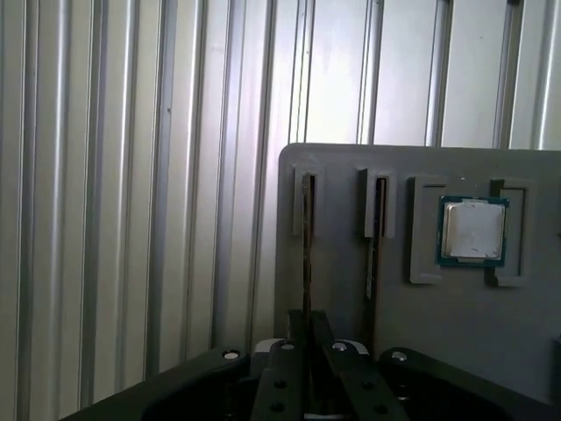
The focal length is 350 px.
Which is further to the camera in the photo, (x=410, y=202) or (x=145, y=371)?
(x=145, y=371)

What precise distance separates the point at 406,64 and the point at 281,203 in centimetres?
10.7

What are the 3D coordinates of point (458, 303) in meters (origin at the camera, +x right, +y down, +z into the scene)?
(0.102, 0.051, 0.196)

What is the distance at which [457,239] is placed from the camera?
18.3cm

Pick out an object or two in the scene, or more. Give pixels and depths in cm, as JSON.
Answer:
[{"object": "tray", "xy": [351, 289], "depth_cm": 19.7}, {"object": "table", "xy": [132, 175], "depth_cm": 20.3}, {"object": "chip", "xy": [474, 231], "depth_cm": 18.2}]

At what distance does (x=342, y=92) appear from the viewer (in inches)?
7.78

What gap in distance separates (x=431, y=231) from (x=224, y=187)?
11.7cm

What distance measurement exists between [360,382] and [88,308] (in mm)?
180

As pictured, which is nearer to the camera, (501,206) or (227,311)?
(501,206)

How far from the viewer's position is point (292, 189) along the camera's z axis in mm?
194

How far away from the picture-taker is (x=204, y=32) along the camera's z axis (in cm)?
19.9

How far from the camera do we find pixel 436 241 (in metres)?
0.185

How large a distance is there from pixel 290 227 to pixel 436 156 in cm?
9.1

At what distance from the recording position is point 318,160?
193 millimetres

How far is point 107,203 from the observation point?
20.4cm

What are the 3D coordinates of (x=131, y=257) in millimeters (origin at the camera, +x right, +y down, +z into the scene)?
(-89, 26, 206)

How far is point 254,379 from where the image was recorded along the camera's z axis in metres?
0.105
